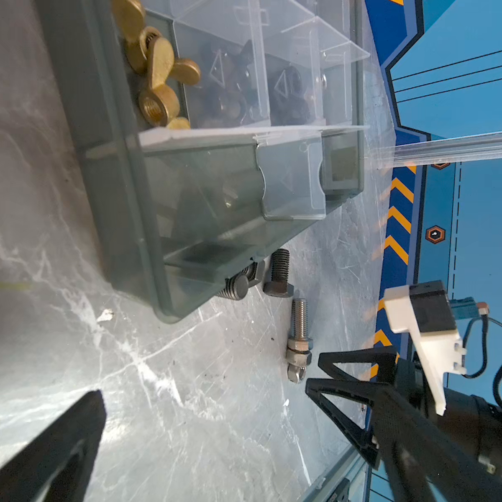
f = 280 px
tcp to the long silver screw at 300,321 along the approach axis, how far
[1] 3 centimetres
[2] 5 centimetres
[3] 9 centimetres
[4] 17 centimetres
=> [4] 17 centimetres
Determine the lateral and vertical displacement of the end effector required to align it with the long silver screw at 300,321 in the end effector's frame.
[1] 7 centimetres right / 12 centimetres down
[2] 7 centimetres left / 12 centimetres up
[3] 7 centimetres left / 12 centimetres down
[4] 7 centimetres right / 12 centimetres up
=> [1] 7 centimetres right / 12 centimetres down
